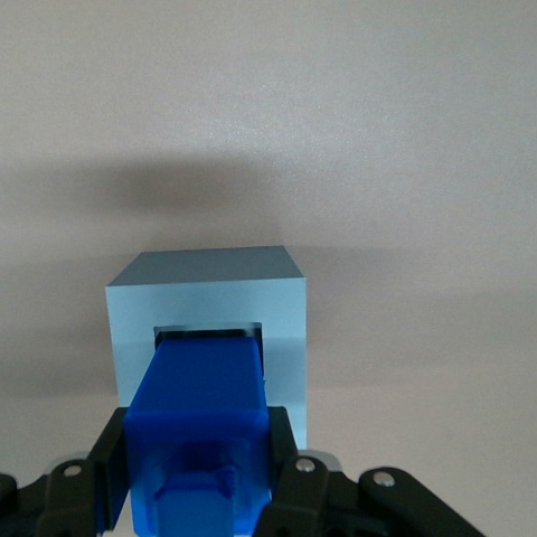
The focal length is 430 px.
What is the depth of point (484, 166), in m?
0.262
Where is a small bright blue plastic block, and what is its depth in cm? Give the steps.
Location: (197, 416)
Edges: (127, 440), (268, 435)
Apparent span = √((268 − 127)² + (440 − 435)²) = 141 px
Physical span ≈ 4.2 cm
Depth = focal length × physical span ÷ apparent span = 430 × 4.2 ÷ 141 = 12.8 cm
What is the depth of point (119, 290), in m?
0.195
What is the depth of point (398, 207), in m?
0.267
